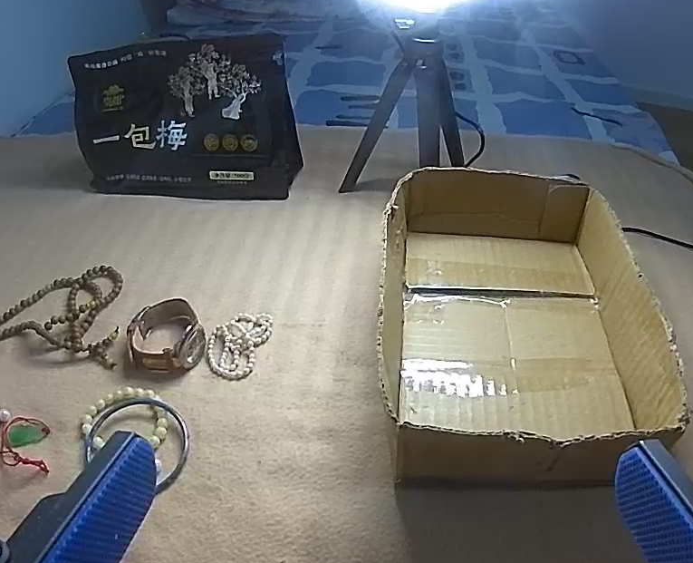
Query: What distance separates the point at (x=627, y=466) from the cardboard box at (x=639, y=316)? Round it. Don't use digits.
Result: Twenty-eight centimetres.
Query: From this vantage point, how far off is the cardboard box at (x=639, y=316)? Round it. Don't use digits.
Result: Thirty-four centimetres.
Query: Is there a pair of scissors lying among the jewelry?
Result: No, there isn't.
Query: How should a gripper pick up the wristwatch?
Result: Grip it gently by its strap and avoid pressing on the glass face.
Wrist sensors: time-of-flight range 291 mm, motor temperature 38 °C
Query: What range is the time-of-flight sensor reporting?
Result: The time-of-flight sensor is reporting 291 mm.
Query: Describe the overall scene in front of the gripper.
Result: Several pieces of jewelry and a watch are laid out on the left of a beige cloth-like surface, with an open container on the right. Behind them are a black bag with Chinese writing and a bright light on a tripod, with blue patterned fabric in the background.
